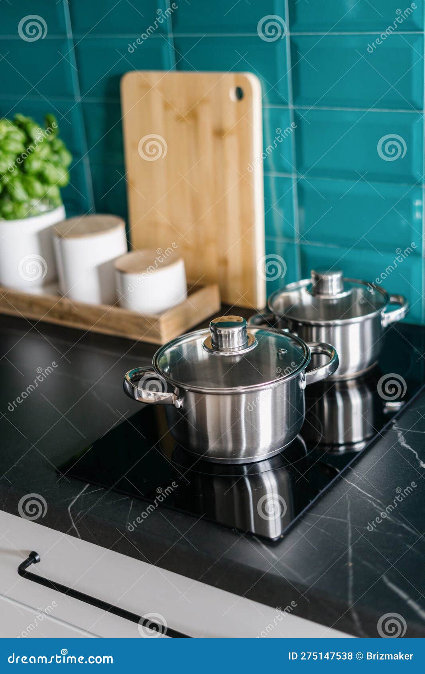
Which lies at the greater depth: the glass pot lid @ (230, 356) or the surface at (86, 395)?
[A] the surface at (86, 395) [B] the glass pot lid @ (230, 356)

A

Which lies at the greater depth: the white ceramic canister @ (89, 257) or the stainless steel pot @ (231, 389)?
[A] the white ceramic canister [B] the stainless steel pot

A

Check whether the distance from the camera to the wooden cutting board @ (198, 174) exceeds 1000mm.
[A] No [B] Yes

B

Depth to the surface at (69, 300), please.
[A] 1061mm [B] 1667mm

B

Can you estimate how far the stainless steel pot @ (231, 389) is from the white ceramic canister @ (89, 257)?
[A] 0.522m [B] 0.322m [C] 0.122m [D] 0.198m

A

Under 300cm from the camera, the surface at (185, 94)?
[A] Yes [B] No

A

